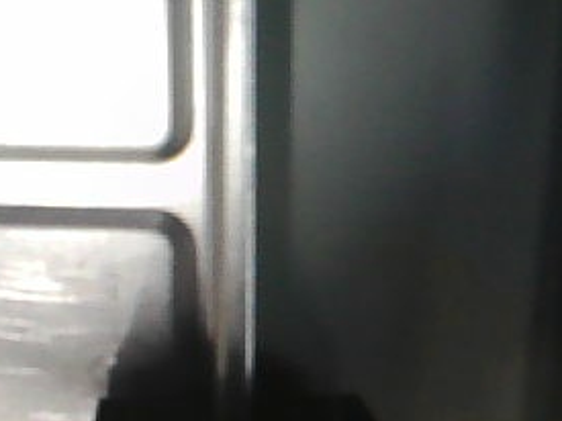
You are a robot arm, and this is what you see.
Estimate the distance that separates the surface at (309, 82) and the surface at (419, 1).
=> 15 millimeters
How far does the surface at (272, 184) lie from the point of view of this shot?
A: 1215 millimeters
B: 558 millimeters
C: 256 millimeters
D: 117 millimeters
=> D
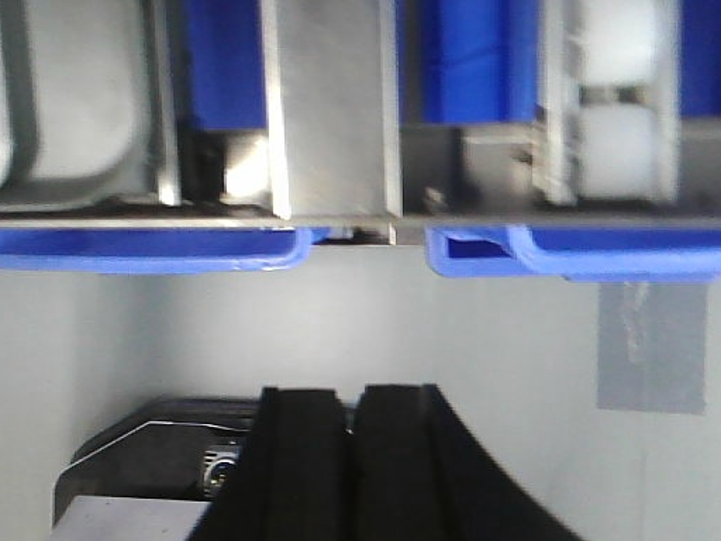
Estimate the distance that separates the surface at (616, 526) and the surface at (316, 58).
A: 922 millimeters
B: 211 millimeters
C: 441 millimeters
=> A
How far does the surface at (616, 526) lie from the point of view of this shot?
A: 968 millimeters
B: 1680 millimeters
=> A
